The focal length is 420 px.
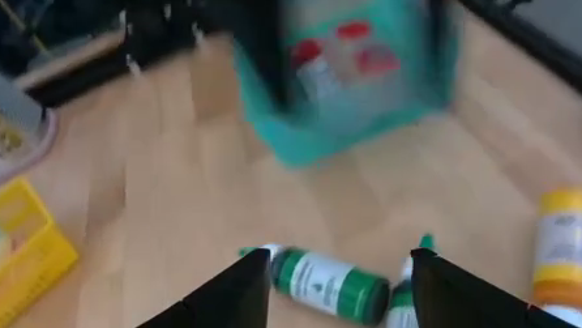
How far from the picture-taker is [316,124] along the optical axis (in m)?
0.364

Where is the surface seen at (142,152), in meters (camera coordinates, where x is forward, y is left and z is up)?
(0.502, 0.174, 0.013)

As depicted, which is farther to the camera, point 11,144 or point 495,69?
point 11,144

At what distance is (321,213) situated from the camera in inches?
13.86

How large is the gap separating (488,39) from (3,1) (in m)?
2.303

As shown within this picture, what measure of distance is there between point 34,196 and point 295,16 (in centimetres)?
36.7

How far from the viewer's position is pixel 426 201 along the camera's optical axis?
0.326 metres

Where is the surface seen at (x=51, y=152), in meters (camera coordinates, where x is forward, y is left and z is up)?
(0.576, 0.323, 0.015)

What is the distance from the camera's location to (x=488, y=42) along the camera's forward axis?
1.409ft

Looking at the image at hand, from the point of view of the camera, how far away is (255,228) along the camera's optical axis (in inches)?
14.44

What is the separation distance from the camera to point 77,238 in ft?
1.437

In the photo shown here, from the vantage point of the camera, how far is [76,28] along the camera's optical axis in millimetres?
2835

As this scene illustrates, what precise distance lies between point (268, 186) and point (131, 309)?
159mm

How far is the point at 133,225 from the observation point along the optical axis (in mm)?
423

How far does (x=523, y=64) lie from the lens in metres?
0.392

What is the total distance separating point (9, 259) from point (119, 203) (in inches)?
4.57

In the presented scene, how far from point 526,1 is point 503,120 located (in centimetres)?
49.5

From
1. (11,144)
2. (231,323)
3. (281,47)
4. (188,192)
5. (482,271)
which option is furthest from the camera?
(11,144)

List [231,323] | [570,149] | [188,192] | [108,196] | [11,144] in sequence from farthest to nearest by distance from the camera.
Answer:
[11,144] → [108,196] → [188,192] → [570,149] → [231,323]

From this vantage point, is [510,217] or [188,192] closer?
[510,217]

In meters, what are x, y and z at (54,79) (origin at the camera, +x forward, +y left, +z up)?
(0.697, 0.382, 0.136)

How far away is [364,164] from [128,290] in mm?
236
